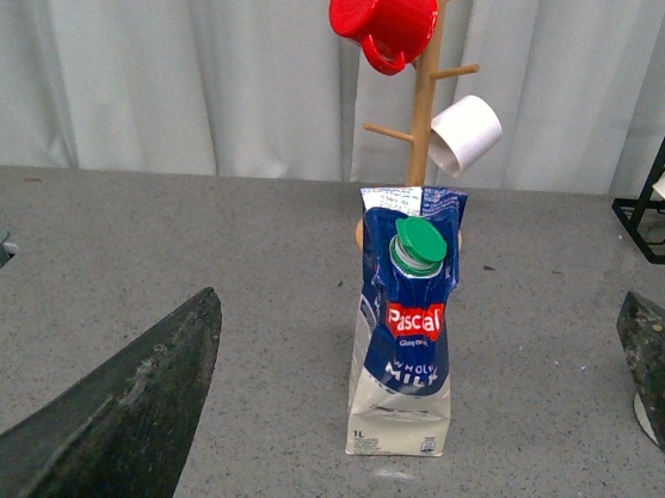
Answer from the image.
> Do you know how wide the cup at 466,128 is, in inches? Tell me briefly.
The real-world width of the cup at 466,128 is close to 2.4 inches.
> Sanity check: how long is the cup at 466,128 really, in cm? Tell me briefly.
The real-world length of the cup at 466,128 comes to approximately 8.9 centimetres.
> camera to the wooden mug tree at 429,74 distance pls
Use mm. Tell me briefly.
The wooden mug tree at 429,74 sits 463 millimetres from the camera.
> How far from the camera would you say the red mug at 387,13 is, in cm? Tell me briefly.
From the viewpoint of this photo, the red mug at 387,13 is 38.4 centimetres away.
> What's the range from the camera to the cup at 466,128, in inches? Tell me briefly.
Relative to the camera, the cup at 466,128 sits at a depth of 19.8 inches.
